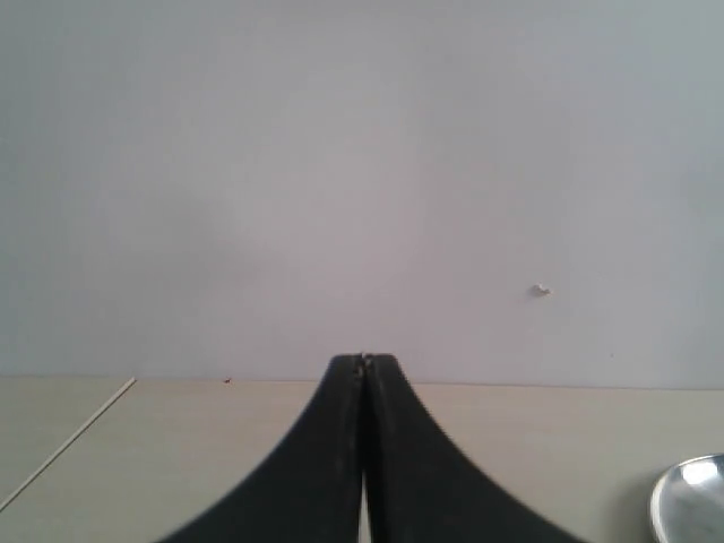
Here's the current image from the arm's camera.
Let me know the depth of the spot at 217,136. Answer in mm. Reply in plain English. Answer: It's 624 millimetres away.
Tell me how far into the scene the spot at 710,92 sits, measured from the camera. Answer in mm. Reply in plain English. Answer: It's 570 millimetres away.
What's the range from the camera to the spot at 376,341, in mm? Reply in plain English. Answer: 692 millimetres from the camera.
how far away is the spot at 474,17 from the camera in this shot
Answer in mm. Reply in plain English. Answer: Close to 561 millimetres.
